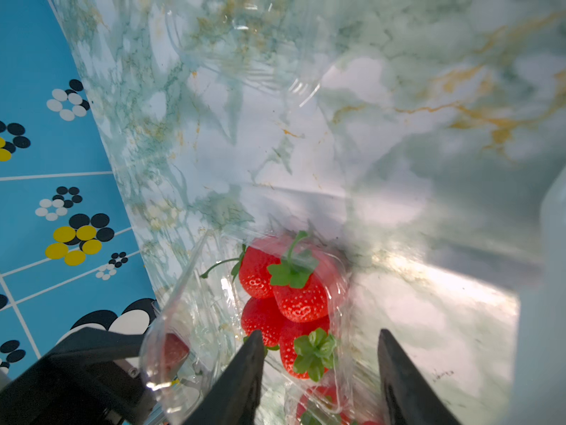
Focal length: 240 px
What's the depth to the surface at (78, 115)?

It's roughly 46.7 centimeters from the lens.

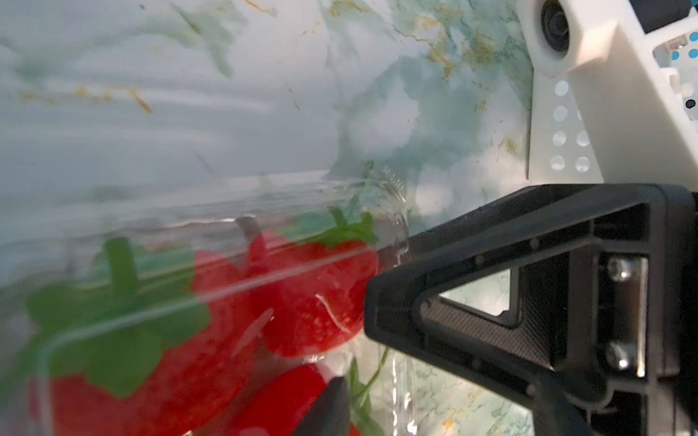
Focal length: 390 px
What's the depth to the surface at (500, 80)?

It's roughly 21.2 centimeters from the lens.

